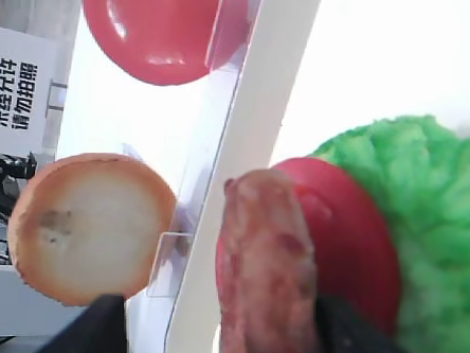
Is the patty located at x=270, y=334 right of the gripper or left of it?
right
